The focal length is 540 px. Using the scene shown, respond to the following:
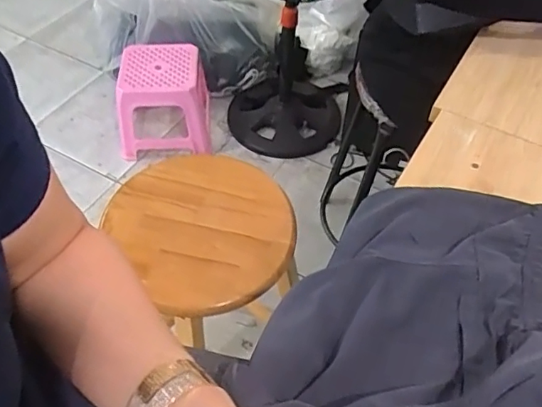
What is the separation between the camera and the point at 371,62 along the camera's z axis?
3.241 ft

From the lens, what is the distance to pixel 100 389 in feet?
1.03

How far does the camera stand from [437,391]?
1.522ft

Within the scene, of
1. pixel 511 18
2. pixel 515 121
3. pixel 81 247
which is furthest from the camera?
pixel 511 18

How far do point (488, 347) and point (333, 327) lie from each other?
0.14 m

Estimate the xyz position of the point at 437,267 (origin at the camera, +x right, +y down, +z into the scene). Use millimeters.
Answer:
(165, 64, 541)

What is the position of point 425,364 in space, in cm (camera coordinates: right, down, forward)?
(13.7, 14.2, 48.2)

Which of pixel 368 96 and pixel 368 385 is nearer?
pixel 368 385

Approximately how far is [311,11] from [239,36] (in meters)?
0.30

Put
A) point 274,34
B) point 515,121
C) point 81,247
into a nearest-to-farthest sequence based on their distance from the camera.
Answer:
point 81,247 < point 515,121 < point 274,34

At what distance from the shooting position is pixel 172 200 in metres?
0.82

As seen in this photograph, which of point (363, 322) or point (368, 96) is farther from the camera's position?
point (368, 96)

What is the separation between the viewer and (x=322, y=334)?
0.50 metres

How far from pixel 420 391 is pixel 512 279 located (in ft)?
0.53

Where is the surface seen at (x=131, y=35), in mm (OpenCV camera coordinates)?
(-432, -523, 1693)

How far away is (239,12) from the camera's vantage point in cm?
169.9

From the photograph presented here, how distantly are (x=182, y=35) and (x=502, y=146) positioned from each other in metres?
1.20

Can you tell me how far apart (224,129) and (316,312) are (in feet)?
4.28

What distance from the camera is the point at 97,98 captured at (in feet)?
6.00

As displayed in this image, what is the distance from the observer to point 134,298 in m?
0.34

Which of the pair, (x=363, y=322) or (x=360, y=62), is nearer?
(x=363, y=322)

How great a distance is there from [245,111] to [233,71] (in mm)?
144

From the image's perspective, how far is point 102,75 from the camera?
1838 millimetres
